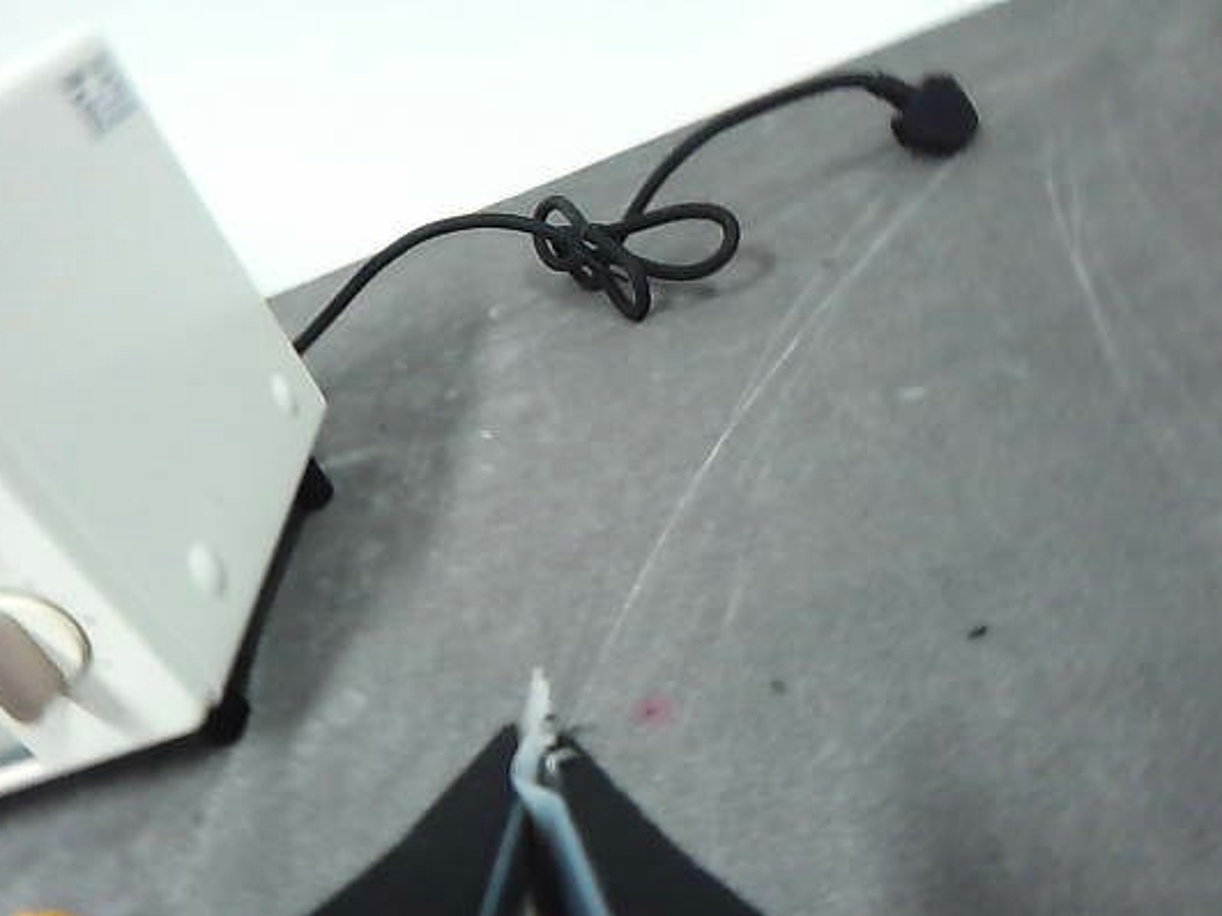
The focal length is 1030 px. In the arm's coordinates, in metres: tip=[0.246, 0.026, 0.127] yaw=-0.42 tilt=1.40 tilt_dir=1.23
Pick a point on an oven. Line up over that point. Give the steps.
Oven: pixel (60, 346)
Where the gripper would land: below the image
Error right in the image ≈ -0.138 m
Error up in the image ≈ 0.191 m
Image right, in the arm's axes = (cos(yaw), sin(yaw)) = (cos(-0.42), sin(-0.42)) = (0.913, -0.408)
Image up, in the arm's axes = (-sin(yaw), cos(yaw)) = (0.408, 0.913)
Move = error right · image right + error up · image up = -0.138 · (0.913, -0.408) + 0.191 · (0.408, 0.913) = (-0.048, 0.231) m
Goal = tip + move = (0.246, 0.026) + (-0.048, 0.231) = (0.198, 0.257) m
Distance to move = √((-0.048)² + 0.231²) = 0.236 m
Lined up already (within 0.02 m)? 0.236 ≥ 0.02, so no
